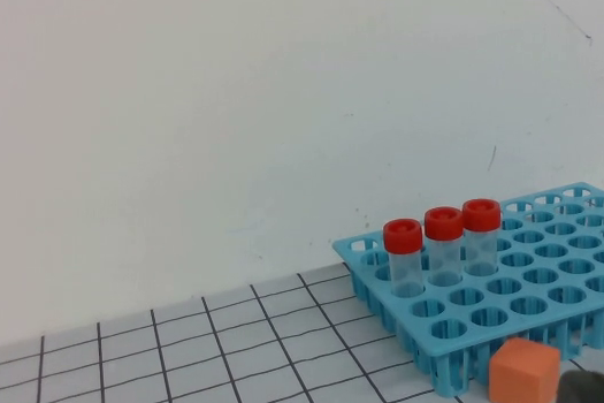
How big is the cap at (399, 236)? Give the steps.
True size ≈ 2.8 cm
Opposite edges: (383, 236), (421, 236)
Apparent size = 421 - 383 = 38 px
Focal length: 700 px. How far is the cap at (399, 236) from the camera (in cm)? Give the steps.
Distance = focal length * true size / apparent size = 700 * 2.8 / 38 = 51.6 cm
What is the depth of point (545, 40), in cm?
71.1
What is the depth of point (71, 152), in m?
0.589
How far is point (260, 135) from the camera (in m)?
0.641
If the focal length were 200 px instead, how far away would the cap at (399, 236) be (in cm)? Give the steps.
Distance = focal length * true size / apparent size = 200 * 2.8 / 38 = 14.7 cm
